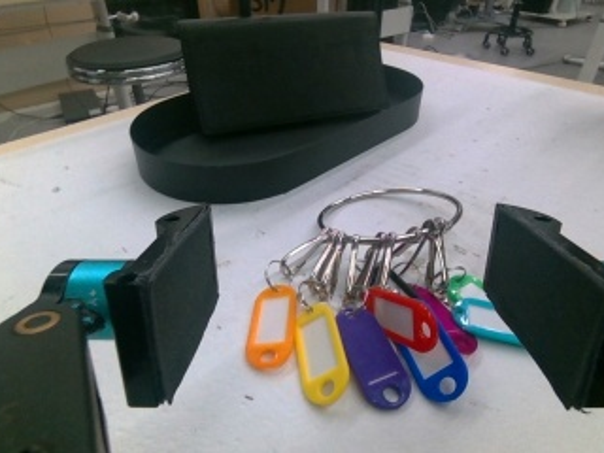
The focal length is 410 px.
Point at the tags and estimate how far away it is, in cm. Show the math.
Location: (359, 340)
Endpoints: (350, 308), (396, 409)
Span in the image = √((396 − 350)² + (409 − 308)²) = 111 px
Real span ≈ 4.8 cm
Depth = focal length × real span ÷ span in the image = 410 × 4.8 ÷ 111 = 17.7 cm
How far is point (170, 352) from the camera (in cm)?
7.5
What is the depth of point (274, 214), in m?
0.28
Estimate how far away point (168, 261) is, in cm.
7.5
